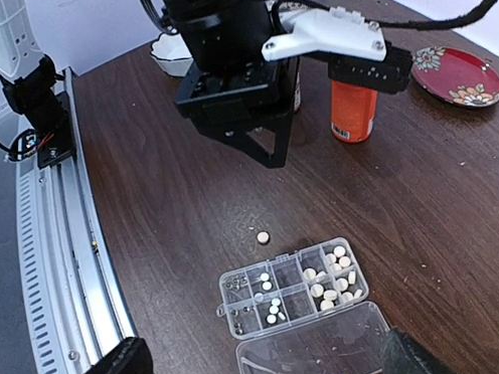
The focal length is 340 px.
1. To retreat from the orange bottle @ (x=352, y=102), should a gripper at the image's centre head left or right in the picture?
Left
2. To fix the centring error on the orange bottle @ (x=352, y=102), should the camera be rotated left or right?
Right
